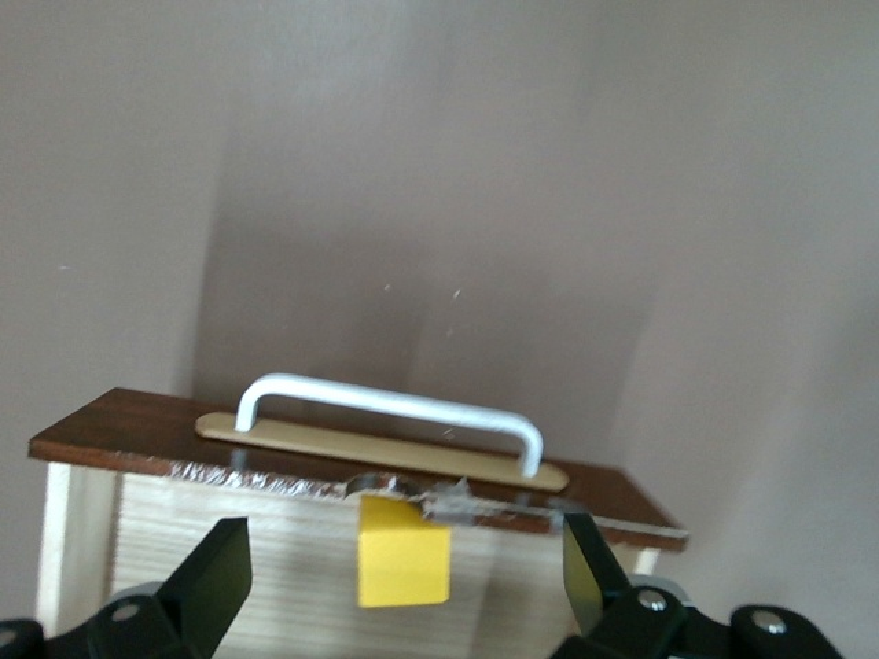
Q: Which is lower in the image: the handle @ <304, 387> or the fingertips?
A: The fingertips
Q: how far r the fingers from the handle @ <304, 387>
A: About 13.2 centimeters
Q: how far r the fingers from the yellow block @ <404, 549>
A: About 12.3 centimeters
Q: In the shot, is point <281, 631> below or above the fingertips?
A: Below
